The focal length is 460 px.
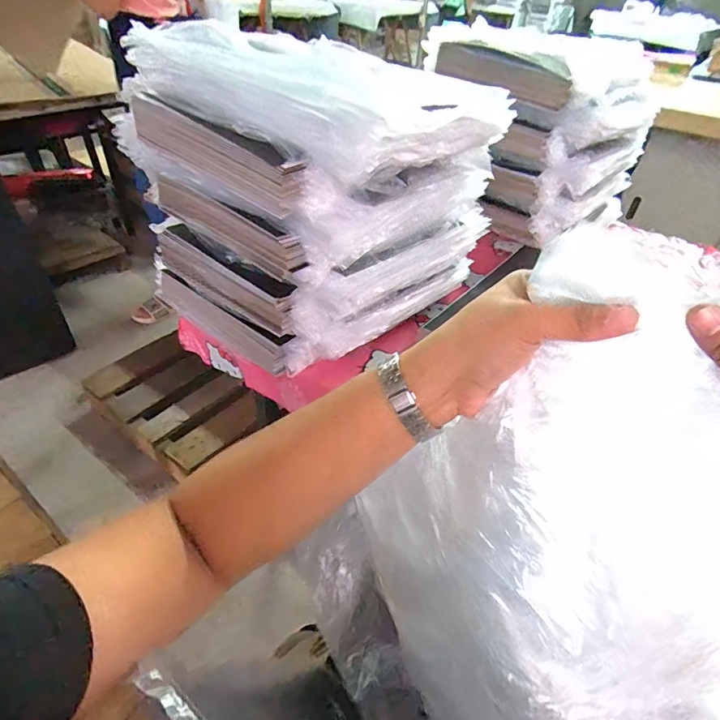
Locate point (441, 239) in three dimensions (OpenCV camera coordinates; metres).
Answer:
(0.111, -0.163, 0.622)

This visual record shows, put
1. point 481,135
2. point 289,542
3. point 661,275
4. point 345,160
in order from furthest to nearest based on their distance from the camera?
point 481,135, point 345,160, point 289,542, point 661,275

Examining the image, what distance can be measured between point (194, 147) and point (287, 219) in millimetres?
140

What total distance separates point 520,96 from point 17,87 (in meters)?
1.64

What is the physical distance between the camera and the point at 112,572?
10.66 inches

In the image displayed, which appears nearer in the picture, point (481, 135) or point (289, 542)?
point (289, 542)

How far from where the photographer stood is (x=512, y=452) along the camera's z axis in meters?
0.28

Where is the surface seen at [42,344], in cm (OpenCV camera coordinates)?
(-119.7, -6.0, 172.9)

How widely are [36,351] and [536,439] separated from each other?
6.474ft

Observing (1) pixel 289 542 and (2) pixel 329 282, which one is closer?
(1) pixel 289 542

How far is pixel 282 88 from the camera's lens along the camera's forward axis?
1.481ft

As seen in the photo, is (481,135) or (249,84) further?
(481,135)

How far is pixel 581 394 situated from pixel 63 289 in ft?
6.93

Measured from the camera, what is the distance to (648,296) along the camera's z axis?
0.784 feet

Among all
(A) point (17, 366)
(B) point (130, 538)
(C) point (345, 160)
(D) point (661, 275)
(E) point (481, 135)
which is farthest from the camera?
(A) point (17, 366)

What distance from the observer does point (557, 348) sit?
26.7 cm

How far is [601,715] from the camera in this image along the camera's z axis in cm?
28.6

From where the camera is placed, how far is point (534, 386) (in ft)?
0.89

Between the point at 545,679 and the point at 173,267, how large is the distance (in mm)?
645

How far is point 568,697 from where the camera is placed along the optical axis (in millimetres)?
291

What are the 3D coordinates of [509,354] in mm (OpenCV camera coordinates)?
(86, -3, 263)

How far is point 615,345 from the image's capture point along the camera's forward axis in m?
0.25

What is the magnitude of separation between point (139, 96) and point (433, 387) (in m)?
0.51
